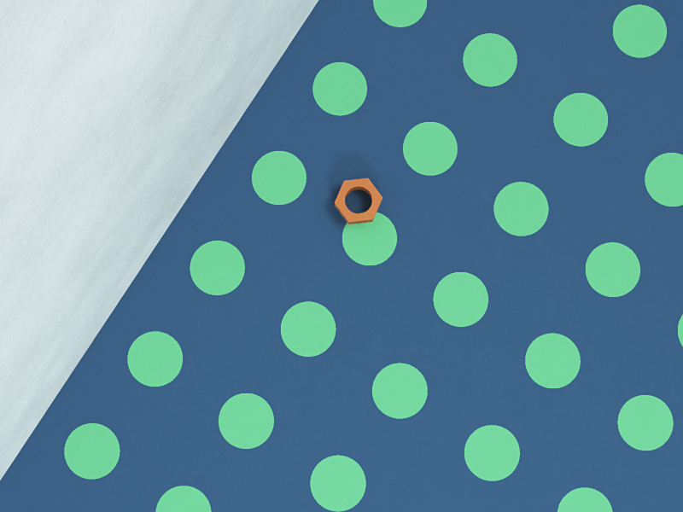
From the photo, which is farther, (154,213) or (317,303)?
(317,303)

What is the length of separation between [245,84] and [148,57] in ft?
0.401

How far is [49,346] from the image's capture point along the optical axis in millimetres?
395

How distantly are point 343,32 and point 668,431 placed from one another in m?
0.159

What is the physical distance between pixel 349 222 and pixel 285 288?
2.9cm

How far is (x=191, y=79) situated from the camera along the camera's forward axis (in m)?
0.362

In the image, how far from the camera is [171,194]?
0.426 metres

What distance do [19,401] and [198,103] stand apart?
96 mm

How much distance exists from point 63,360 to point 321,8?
5.35 inches

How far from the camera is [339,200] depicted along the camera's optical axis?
0.448 meters

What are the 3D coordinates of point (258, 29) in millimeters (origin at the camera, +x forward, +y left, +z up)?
(401, 23, 62)

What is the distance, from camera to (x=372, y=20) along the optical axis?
0.460 metres

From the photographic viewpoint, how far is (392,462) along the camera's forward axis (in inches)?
17.62

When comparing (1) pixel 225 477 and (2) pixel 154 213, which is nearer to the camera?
(2) pixel 154 213

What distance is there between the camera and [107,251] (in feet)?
1.285

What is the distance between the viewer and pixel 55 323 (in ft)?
1.261

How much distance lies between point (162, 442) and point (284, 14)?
0.441ft

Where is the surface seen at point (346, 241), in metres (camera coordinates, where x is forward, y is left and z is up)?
(0.454, -0.001, 0.005)

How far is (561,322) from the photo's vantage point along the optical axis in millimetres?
452

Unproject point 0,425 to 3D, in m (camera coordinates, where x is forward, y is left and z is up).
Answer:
(0.398, 0.092, -0.046)
